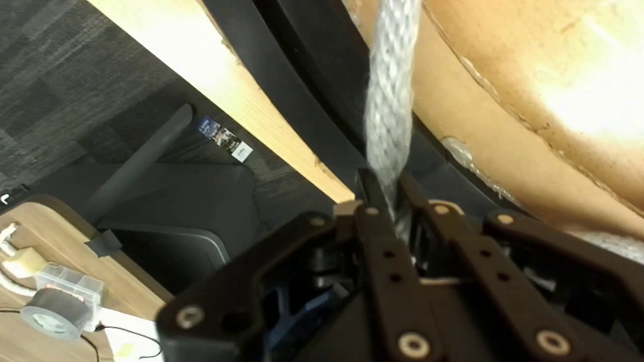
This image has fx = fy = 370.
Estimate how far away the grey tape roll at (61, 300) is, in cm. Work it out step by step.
True size: about 9.8 cm
Edge pixels: (47, 334), (67, 292)
Apparent size = sqrt((67 - 47)^2 + (334 - 292)^2) = 47 px
Distance = focal length * true size / apparent size = 370 * 9.8 / 47 = 77.1 cm
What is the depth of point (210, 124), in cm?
129.2
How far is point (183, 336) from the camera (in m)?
0.075
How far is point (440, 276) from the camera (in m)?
0.109
